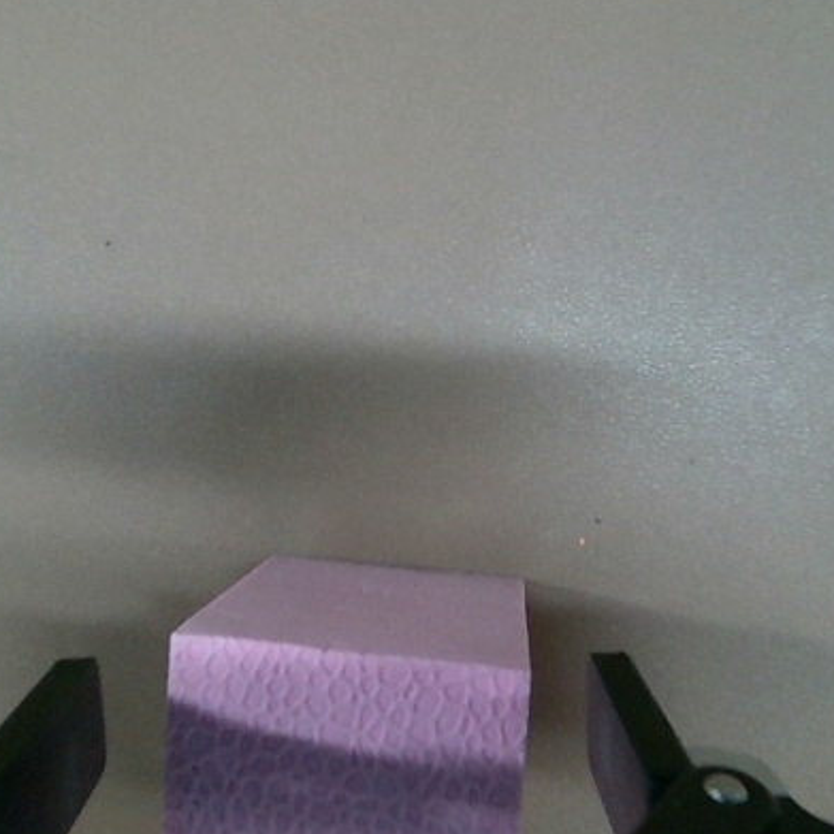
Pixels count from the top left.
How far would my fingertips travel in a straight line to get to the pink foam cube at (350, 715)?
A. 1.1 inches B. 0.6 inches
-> A.
